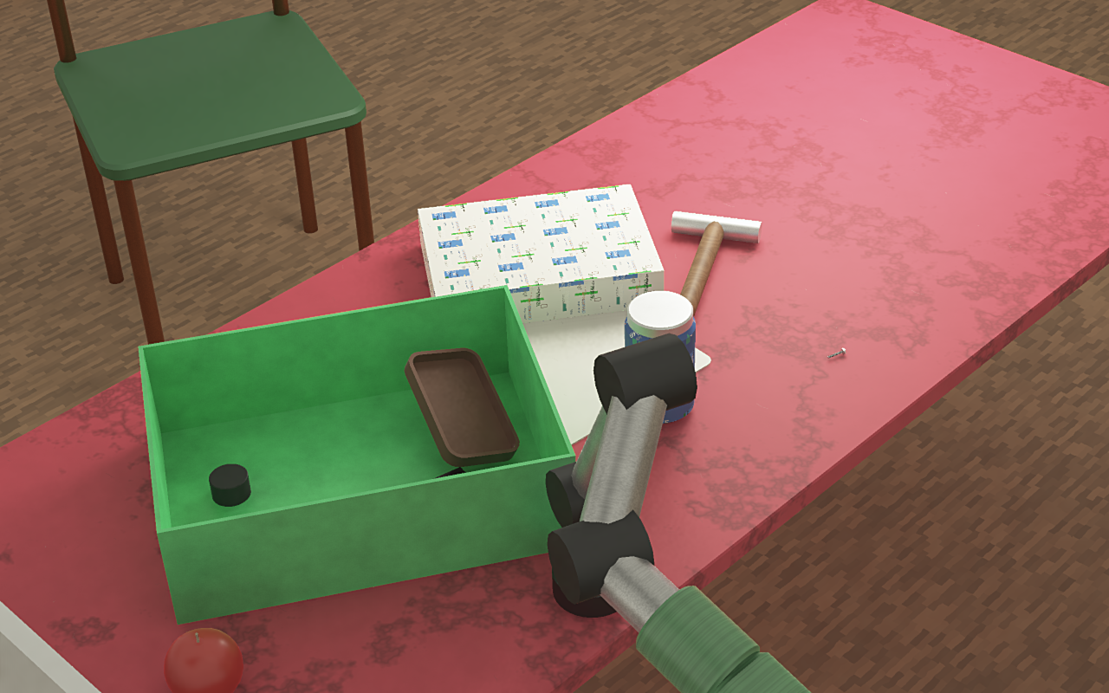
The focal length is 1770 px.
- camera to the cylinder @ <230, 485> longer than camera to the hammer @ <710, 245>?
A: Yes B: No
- B
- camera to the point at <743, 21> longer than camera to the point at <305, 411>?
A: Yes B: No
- A
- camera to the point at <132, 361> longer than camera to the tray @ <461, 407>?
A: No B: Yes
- B
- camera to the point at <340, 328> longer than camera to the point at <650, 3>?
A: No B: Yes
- A
